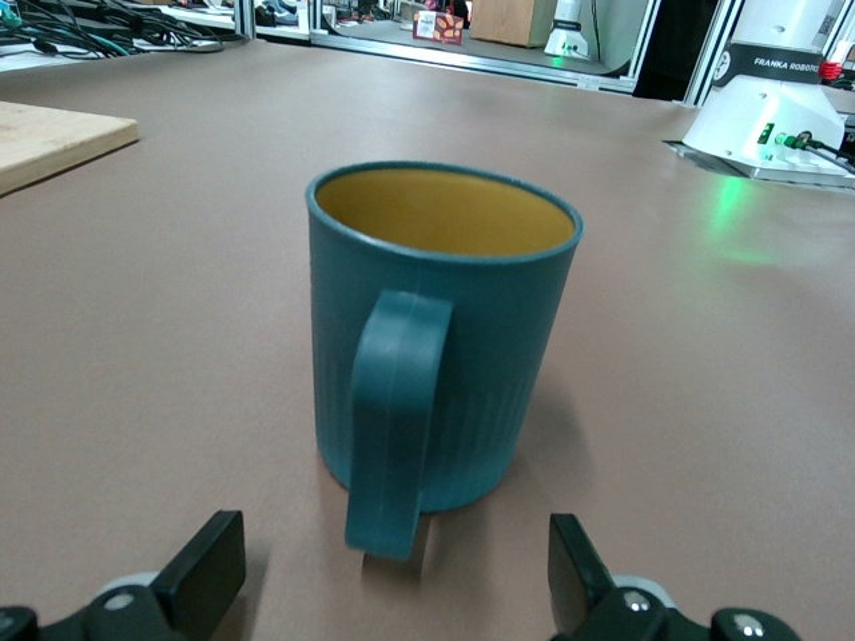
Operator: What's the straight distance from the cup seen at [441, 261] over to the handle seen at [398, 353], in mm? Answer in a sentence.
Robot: The handle seen at [398, 353] lies at a distance from the cup seen at [441, 261] of about 24 mm.
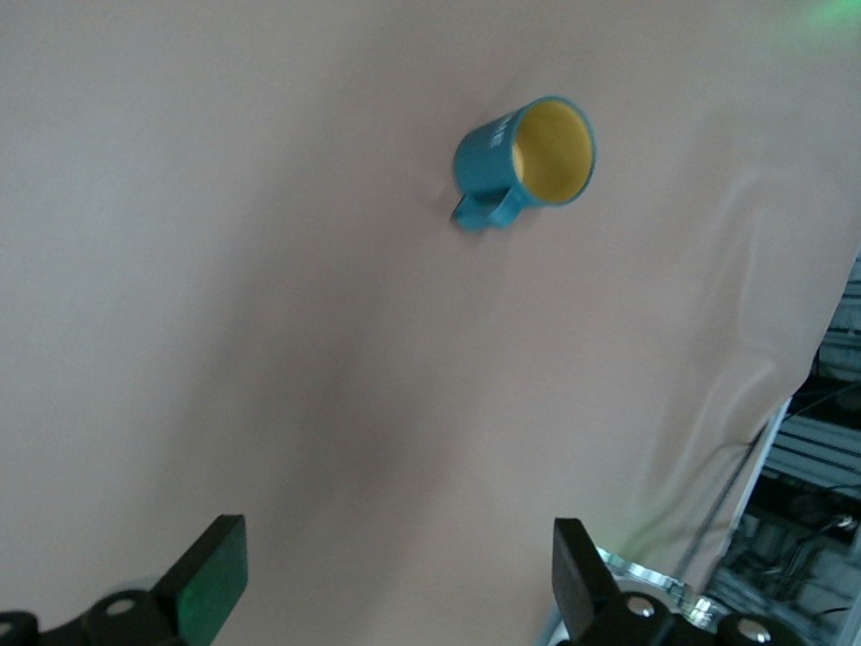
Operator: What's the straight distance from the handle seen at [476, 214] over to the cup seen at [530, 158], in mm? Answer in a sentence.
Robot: The cup seen at [530, 158] lies at a distance from the handle seen at [476, 214] of about 77 mm.
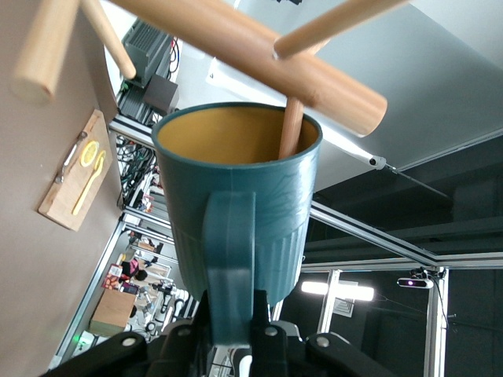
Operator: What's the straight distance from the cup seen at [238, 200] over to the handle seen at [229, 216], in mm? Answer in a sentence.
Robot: The handle seen at [229, 216] lies at a distance from the cup seen at [238, 200] of about 8 mm.
